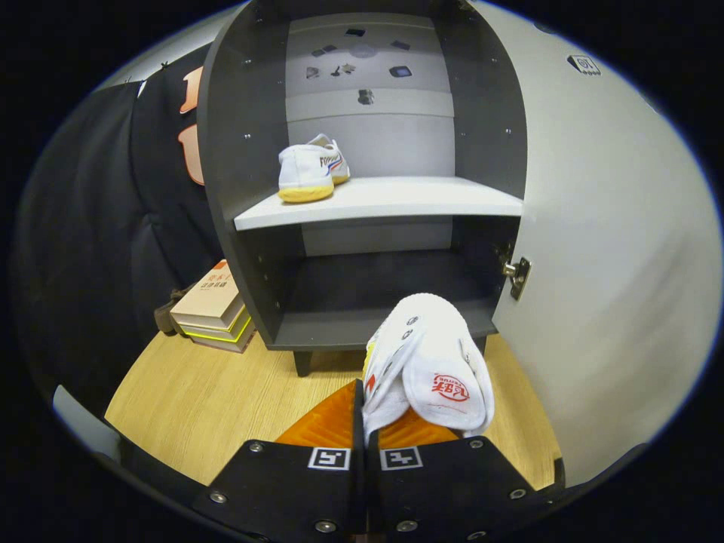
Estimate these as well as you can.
Compute the depth of the wooden floor at [212, 392] in camera coordinates. [centimeters] Answer: 34.5 cm
What's the depth to the yellow sole at [306, 194]? [centimeters] Answer: 24.7 cm
So how far is the yellow sole at [306, 194] from the wooden floor at [212, 392]? [centimeters] Answer: 42.6 cm
Now find how far the surface at [373, 112] is from the dark grey shoe cabinet at [250, 151]. [centimeters] Answer: 27.7 cm
I need to know which is nearer the camera, the dark grey shoe cabinet at [250, 151] or the surface at [214, 374]. Answer: the dark grey shoe cabinet at [250, 151]
What's the depth to the metal hinge at [518, 276]? [centimeters] Answer: 24.9 cm
In this picture, how far from the camera is the surface at [566, 228]? [centimeters] Answer: 16.3 cm
What is the direct line distance between the metal hinge at [518, 276] and the surface at [214, 374]? [centimeters] Answer: 54.5 cm
